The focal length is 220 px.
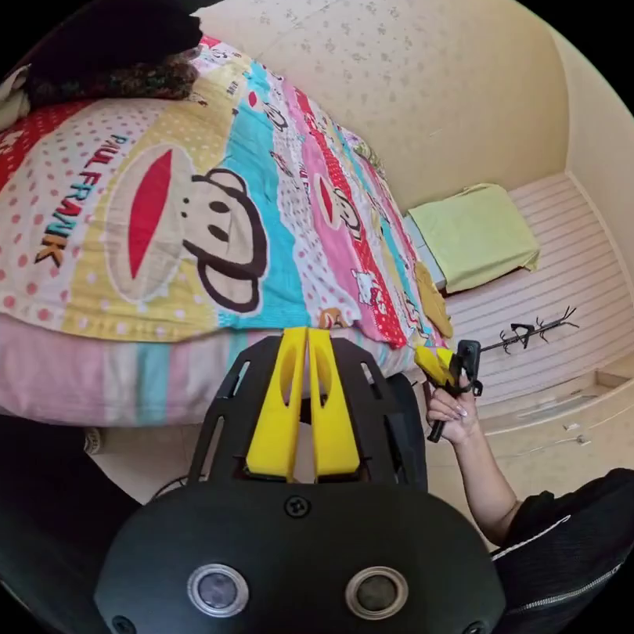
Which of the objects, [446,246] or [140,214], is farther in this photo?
[446,246]

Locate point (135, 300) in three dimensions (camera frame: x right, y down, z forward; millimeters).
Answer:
(-147, -17, 143)

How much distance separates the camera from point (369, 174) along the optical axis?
54.95 inches

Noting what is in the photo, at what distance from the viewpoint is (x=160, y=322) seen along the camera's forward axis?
156 millimetres

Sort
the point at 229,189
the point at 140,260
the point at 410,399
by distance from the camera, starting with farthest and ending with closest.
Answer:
the point at 410,399 > the point at 229,189 > the point at 140,260

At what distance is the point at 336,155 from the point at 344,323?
100.1 cm

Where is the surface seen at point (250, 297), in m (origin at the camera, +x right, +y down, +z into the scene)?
(-0.073, -0.023, 0.237)

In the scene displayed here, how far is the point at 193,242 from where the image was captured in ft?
0.655

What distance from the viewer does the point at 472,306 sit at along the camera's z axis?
2518 mm

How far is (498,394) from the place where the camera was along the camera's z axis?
2189 millimetres

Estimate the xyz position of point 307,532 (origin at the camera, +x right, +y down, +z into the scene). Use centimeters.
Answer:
(-0.1, 5.1, 3.6)

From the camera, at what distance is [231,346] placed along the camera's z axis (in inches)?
8.19

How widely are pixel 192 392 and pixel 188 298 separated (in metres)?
0.089

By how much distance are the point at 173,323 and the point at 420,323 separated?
32.24 inches

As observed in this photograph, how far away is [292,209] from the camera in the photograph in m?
0.389

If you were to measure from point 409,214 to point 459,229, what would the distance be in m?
0.653

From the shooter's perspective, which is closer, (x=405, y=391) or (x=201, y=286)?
(x=201, y=286)

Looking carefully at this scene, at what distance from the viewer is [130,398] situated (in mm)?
138

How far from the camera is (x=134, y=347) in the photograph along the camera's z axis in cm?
13.9

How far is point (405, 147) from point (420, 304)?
1.764 m

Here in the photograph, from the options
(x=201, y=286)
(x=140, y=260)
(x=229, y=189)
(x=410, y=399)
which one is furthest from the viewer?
(x=410, y=399)

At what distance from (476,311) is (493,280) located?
0.477 meters

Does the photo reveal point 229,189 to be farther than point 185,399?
Yes
